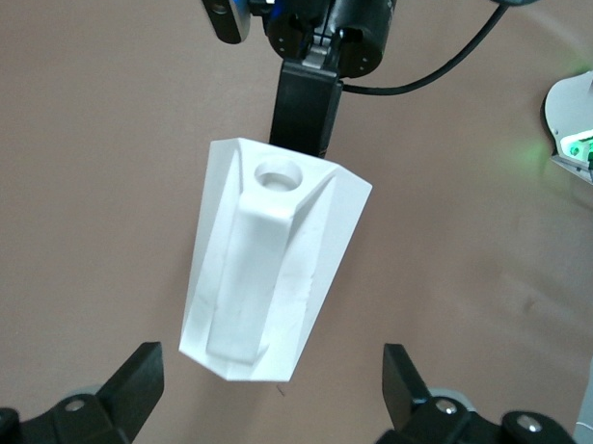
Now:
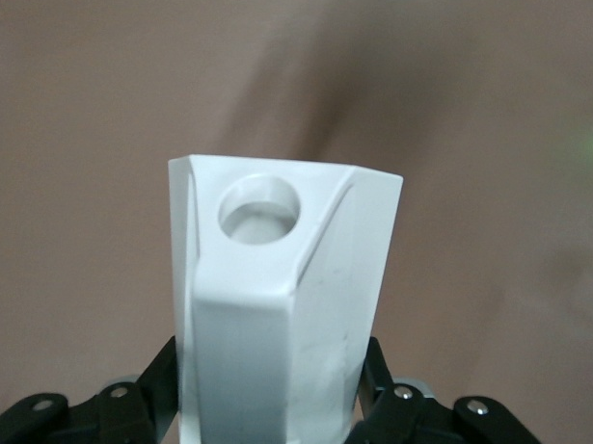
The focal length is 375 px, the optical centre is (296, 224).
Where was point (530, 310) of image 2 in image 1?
[456, 308]
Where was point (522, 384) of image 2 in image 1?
[450, 376]
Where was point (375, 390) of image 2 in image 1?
on the gripper
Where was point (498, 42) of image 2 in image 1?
[421, 68]
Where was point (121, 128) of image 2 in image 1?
[70, 148]
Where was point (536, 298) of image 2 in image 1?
[461, 297]
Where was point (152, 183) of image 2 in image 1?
[100, 199]
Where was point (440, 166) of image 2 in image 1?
[371, 179]
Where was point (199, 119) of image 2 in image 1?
[144, 139]
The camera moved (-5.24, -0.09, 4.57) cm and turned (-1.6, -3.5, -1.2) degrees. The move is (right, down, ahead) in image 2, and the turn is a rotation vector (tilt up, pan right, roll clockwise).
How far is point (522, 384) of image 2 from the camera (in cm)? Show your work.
Same point in image 1: (450, 376)
Lens distortion: small
Without the rotation = (450, 376) rotated by (1.6, 3.5, 1.2) degrees = (472, 371)
Shift in x = 472 - 522 = -50 px
Pixels from centre = 472 - 296 = 176 px
Depth = (focal length * move right - pixels from centre * move ahead) / shift = (375 * (-5.24) - 176 * 4.57) / (-50) = (-1965 - 804.32) / (-50) = -2769.32 / (-50) = 55.4 cm
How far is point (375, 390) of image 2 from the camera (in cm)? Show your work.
Same point in image 1: it moves with the camera, so can't triangulate
Depth ~ 12.0 cm
